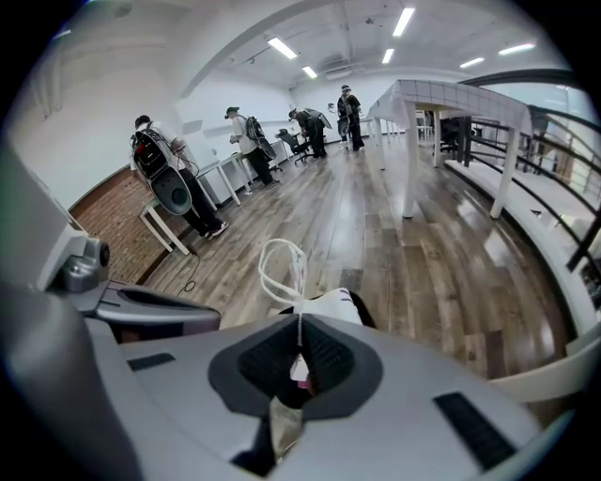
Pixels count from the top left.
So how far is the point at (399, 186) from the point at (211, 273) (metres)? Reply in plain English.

The real-world distance between the point at (399, 186) and the point at (211, 273) is approximately 1.768 m.

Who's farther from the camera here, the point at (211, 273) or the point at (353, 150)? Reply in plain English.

In this photo, of the point at (211, 273) and the point at (353, 150), the more distant one is the point at (353, 150).

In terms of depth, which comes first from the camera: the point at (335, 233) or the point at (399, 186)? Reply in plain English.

Measured from the camera, the closer of the point at (335, 233) and the point at (399, 186) is the point at (335, 233).

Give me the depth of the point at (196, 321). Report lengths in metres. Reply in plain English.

Looking through the camera, the point at (196, 321) is about 0.093 m away.

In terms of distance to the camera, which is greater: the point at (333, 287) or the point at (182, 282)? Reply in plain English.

Between the point at (182, 282) and the point at (333, 287), the one that lies farther from the camera is the point at (182, 282).

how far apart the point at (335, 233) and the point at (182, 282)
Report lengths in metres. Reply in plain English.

The straight-line distance between the point at (335, 233) and the point at (182, 282) is 1.362 m.

